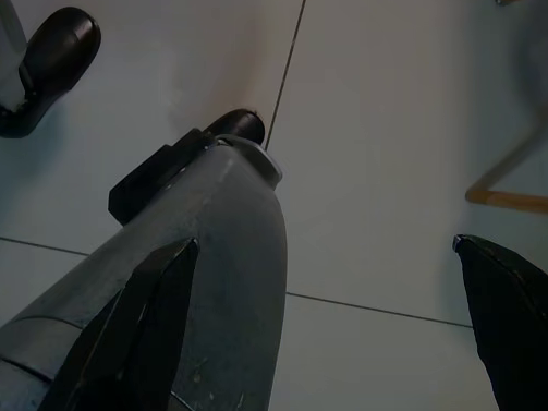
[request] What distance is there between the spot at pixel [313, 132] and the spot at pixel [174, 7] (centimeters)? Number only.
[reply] 24.4
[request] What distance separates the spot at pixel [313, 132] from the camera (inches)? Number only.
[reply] 24.3
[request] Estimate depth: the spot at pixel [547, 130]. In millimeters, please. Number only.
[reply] 671
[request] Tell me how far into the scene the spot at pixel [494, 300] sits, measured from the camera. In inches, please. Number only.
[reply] 3.7
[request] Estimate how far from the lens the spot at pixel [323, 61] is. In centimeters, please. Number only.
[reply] 59.2
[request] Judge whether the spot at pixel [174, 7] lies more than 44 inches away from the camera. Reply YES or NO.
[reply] NO.
